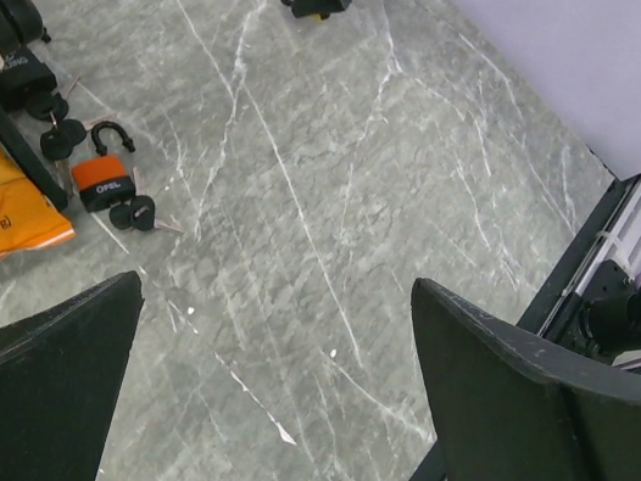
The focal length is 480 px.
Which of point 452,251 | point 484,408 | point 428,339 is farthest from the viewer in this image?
point 452,251

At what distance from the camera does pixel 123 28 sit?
1.613ft

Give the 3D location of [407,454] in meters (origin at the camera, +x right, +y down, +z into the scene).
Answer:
(0.083, 0.205, 0.463)

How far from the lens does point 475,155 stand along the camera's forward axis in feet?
2.053

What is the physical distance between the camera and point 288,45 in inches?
22.36

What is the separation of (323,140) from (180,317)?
253mm

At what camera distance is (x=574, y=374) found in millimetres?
79

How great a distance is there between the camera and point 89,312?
111 millimetres

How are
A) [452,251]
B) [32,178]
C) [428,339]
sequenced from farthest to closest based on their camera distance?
[452,251] → [32,178] → [428,339]

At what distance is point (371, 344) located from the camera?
485 millimetres

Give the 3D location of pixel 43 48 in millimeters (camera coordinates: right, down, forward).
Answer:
(-275, -191, 451)

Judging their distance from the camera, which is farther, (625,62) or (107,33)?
(625,62)

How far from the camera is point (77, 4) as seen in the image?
18.87 inches

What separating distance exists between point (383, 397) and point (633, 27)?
57.6 cm

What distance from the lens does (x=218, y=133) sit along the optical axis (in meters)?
0.495

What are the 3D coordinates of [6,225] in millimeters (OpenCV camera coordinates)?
(-234, -11, 341)

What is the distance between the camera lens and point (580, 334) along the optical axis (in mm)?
580

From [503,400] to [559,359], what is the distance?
0.013 meters

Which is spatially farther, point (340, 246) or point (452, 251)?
point (452, 251)

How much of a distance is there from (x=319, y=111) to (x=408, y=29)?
0.698 feet

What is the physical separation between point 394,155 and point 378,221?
0.092m

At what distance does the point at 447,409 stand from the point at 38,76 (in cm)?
45.3

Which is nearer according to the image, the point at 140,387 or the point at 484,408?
the point at 484,408
